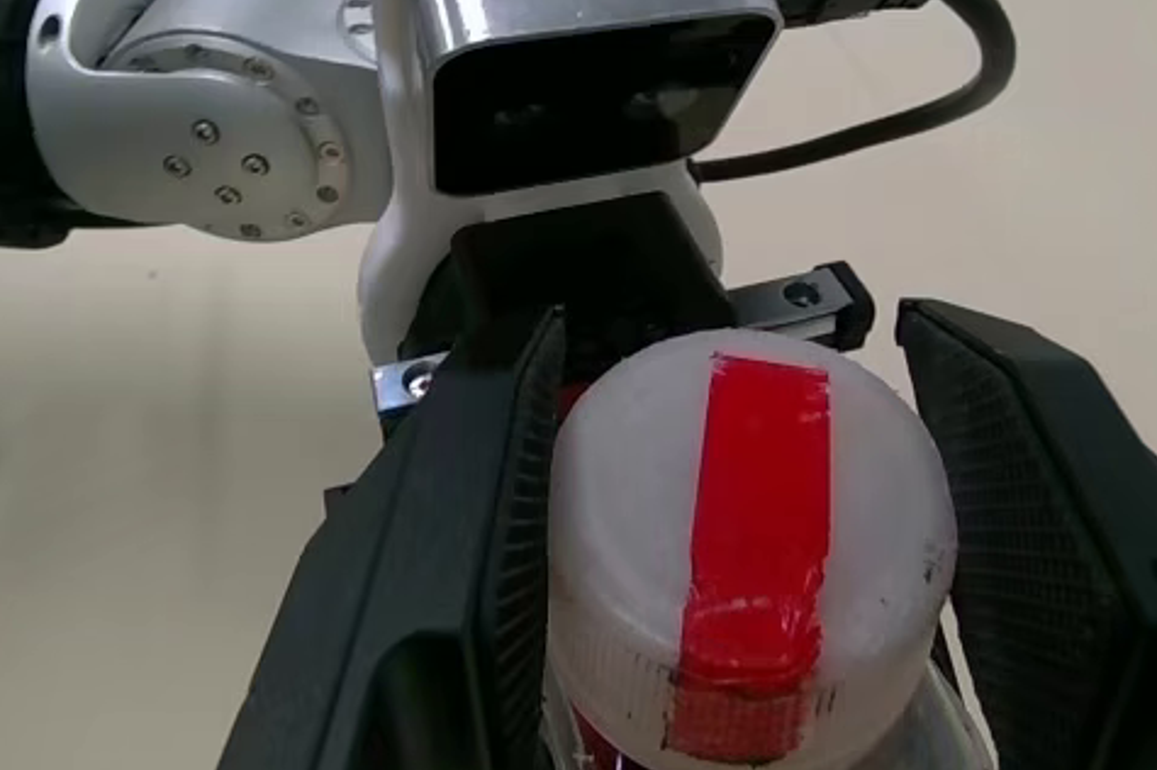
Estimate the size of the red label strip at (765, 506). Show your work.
Physical size ~ 3.3 cm
Endpoints: (735, 761), (783, 366)
Apparent size = sqrt((783 - 735)**2 + (761 - 366)**2) = 398 px
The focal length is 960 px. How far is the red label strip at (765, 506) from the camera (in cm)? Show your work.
Depth = focal length * physical size / apparent size = 960 * 3.3 / 398 = 8.0 cm
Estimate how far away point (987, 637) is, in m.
0.079
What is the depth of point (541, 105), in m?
0.116
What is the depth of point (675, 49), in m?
0.113
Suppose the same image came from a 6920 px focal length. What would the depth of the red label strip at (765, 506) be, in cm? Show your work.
Depth = focal length * physical size / apparent size = 6920 * 3.3 / 398 = 57.4 cm
